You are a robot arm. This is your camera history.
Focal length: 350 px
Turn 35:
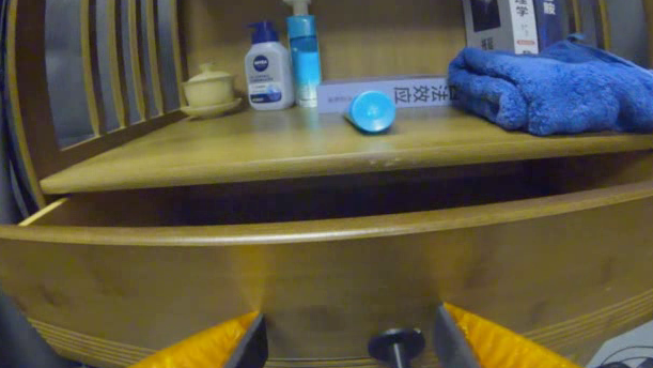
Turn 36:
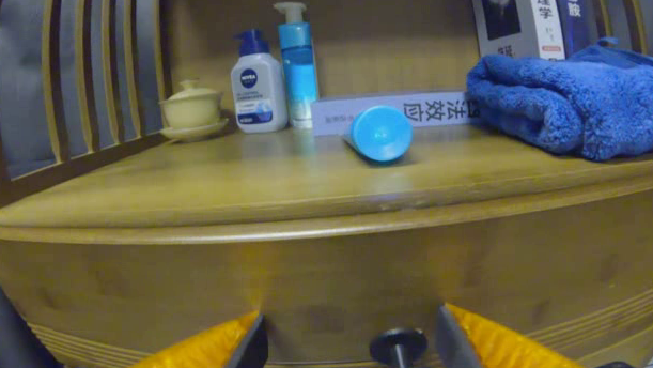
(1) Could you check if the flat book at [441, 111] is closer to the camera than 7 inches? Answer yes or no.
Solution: no
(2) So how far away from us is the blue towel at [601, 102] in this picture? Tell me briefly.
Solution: Close to 5.2 inches.
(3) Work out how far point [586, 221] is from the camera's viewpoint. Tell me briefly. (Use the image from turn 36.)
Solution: 5.1 inches, roughly.
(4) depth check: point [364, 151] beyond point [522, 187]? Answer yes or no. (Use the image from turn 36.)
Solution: yes
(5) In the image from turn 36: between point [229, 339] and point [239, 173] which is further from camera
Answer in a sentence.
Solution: Point [239, 173] is farther.
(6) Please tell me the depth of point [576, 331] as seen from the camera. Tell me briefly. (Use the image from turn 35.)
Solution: Looks like 6.0 inches.
